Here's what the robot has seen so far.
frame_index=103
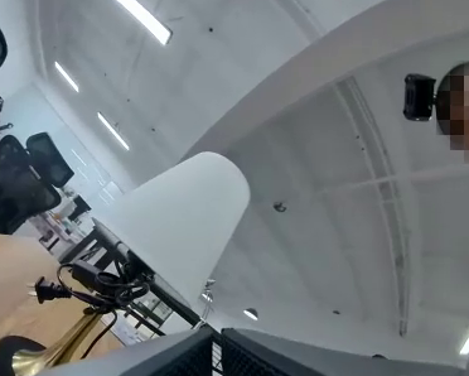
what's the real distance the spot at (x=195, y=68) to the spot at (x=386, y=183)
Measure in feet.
10.5 feet.
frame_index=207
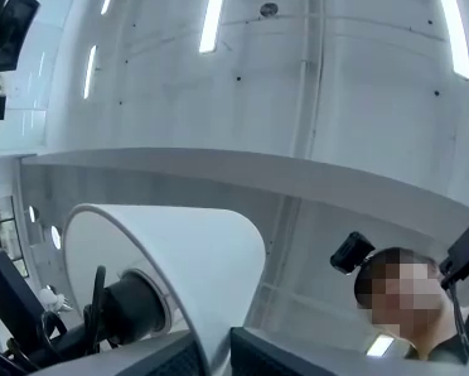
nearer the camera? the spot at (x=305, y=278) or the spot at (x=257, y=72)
The spot at (x=305, y=278).
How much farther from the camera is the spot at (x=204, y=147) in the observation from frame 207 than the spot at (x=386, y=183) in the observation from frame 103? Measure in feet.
3.1 feet.
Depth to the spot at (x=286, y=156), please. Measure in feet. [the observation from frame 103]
9.9 feet.
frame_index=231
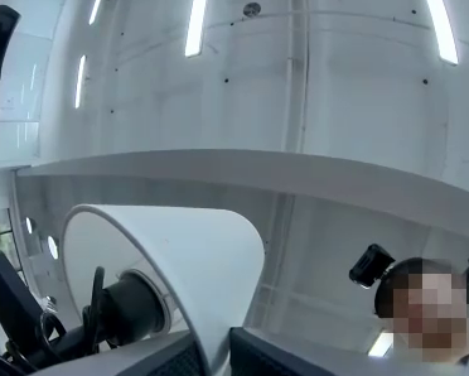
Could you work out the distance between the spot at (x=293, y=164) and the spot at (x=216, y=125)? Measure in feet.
6.9 feet.
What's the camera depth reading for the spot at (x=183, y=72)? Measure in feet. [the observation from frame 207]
10.6 feet.
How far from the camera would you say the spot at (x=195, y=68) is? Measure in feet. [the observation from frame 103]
9.9 feet.
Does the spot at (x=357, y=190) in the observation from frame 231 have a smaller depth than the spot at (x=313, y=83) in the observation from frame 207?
Yes.
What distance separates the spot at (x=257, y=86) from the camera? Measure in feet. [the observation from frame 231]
8.6 feet.
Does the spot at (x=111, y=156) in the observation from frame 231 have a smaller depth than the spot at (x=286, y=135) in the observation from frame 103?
Yes.
